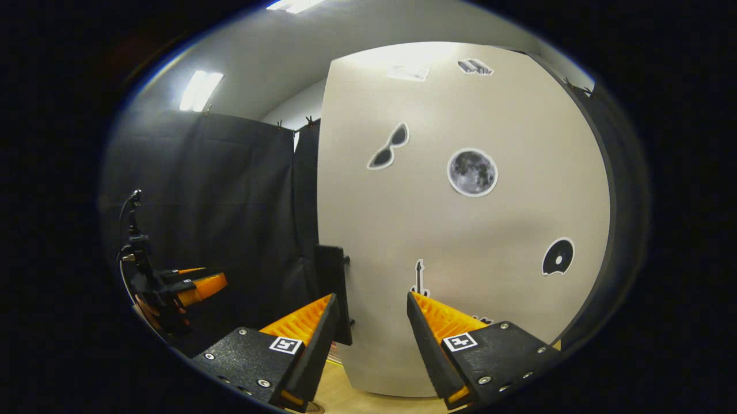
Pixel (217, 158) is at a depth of 69.2 centimetres.
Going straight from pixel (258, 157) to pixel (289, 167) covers 21.1 centimetres.
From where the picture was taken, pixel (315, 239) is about 87.7 centimetres away.
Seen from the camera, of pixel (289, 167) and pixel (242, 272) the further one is pixel (289, 167).
